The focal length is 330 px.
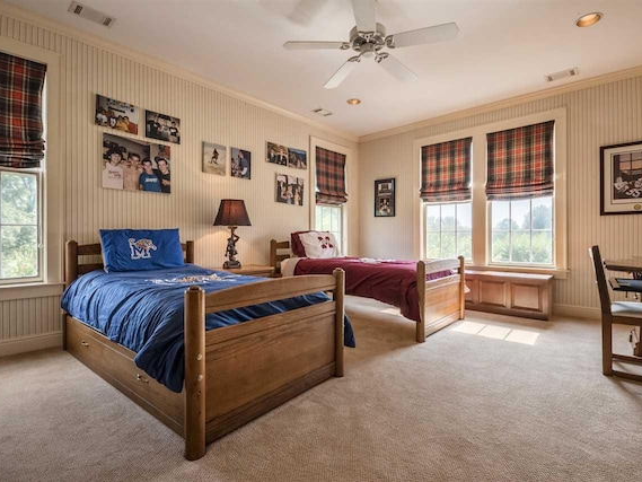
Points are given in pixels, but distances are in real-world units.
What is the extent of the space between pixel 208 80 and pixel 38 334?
310 centimetres

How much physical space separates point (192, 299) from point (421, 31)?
2.35 m

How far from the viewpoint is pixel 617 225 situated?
12.0ft

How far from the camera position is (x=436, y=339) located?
313 centimetres

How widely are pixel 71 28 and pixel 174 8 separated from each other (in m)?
1.07

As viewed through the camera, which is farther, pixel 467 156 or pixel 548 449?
pixel 467 156

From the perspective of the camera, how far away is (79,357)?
264 cm

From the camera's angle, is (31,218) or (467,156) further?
(467,156)

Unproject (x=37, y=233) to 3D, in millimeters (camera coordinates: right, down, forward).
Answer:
(-2474, -69, 2929)

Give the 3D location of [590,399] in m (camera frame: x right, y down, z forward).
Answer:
(1.64, 0.96, 1.96)

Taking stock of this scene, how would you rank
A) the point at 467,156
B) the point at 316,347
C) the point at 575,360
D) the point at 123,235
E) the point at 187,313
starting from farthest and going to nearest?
the point at 467,156
the point at 123,235
the point at 575,360
the point at 316,347
the point at 187,313

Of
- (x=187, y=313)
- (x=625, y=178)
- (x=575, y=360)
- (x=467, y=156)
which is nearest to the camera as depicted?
(x=187, y=313)

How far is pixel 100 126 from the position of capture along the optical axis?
3179 mm

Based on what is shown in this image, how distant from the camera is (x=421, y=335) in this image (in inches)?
119

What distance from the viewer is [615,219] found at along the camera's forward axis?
145 inches

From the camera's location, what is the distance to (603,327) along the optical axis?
228 cm

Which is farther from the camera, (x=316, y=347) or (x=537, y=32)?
(x=537, y=32)

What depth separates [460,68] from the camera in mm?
3553

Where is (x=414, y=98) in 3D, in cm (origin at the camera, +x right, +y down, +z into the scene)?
(126, -191, 437)

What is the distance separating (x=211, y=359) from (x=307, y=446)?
611mm

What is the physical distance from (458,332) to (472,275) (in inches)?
46.2

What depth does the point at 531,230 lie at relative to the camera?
169 inches

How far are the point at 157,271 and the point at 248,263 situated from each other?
5.04 feet
